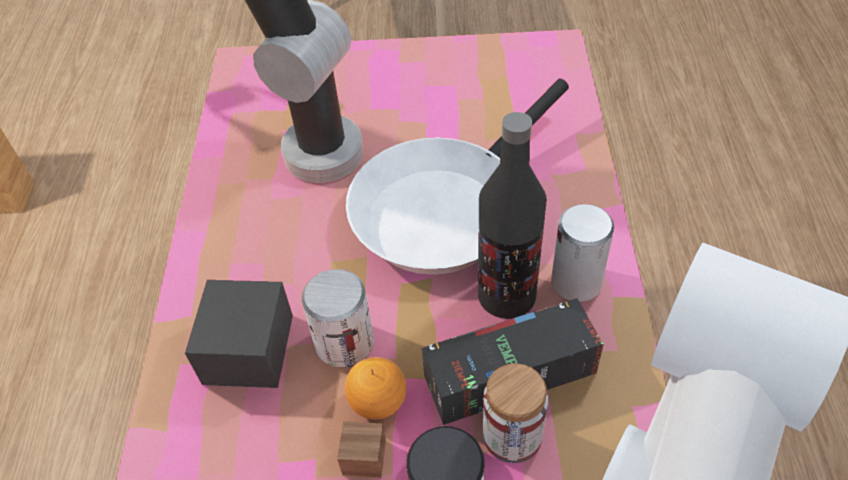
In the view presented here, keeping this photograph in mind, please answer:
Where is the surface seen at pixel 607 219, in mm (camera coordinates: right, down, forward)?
(219, -24, 939)

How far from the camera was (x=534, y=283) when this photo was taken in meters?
0.968

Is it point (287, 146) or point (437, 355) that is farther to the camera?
point (287, 146)

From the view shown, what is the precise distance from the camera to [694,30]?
8.218ft

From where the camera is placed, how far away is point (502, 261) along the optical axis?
2.991ft

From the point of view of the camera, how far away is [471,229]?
1093mm

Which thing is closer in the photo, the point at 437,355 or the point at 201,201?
the point at 437,355

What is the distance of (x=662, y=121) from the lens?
224.9 centimetres

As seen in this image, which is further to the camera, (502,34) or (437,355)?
(502,34)

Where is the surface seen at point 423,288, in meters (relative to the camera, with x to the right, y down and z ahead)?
(-0.001, 0.064, 1.038)

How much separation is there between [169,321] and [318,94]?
360 millimetres

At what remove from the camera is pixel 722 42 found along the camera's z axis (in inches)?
96.86

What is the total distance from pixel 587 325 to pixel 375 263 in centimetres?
30.7

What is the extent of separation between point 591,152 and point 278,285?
51.8 cm

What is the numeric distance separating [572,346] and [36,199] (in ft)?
5.886

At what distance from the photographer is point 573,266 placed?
37.59 inches

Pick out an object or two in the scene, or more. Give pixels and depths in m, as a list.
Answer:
- jar (514, 413): 0.795 m
- box (517, 340): 0.903 m

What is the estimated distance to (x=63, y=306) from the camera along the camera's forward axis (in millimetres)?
1938
